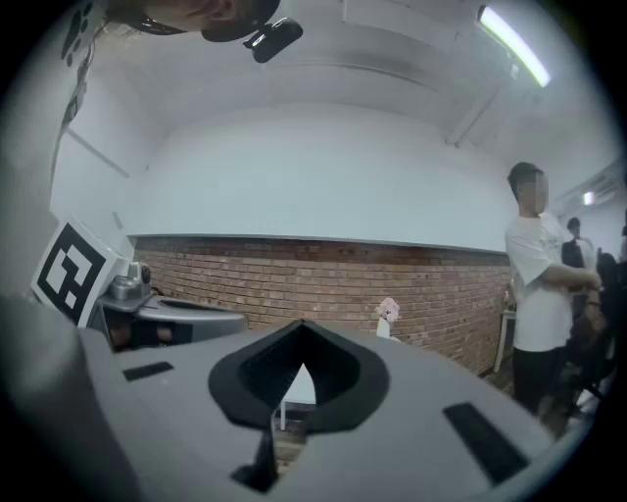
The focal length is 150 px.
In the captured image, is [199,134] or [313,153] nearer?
[313,153]

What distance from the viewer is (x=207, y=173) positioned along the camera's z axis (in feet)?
3.526

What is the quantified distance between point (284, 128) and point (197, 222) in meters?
1.141

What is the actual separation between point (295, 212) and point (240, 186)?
1.622ft

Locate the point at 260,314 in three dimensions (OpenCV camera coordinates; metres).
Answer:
(-0.332, 0.448, 0.972)

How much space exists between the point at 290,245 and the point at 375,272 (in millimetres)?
652

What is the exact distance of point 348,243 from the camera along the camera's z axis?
1061 mm

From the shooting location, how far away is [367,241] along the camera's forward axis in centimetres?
94.5

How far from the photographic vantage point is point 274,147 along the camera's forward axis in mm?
1103

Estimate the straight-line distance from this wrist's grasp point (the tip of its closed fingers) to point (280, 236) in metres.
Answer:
0.884

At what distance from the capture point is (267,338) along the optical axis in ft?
0.249

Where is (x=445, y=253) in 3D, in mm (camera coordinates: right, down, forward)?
(1196, 23, 1005)

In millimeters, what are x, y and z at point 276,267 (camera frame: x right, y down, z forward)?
(-218, 117, 1042)

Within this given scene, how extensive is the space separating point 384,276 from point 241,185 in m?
1.273

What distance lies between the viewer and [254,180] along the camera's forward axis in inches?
40.74

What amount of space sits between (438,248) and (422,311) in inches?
21.50

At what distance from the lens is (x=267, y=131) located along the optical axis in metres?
1.151

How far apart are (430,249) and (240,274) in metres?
1.534

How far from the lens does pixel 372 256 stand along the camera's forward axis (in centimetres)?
103.2

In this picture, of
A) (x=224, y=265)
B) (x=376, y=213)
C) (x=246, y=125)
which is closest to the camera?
(x=376, y=213)

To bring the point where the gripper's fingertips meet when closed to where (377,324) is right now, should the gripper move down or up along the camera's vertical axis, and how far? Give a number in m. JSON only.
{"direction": "down", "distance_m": 0.464}

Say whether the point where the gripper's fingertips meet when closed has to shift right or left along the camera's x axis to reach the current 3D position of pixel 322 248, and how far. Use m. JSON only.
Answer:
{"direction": "right", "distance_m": 0.120}

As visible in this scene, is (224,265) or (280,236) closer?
(280,236)

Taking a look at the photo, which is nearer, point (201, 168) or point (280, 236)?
point (280, 236)

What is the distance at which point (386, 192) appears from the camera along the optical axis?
0.991m

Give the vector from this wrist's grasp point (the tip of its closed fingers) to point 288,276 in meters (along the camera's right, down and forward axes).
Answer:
(-0.125, 0.125, 0.919)

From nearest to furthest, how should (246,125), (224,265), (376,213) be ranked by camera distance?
(376,213), (224,265), (246,125)
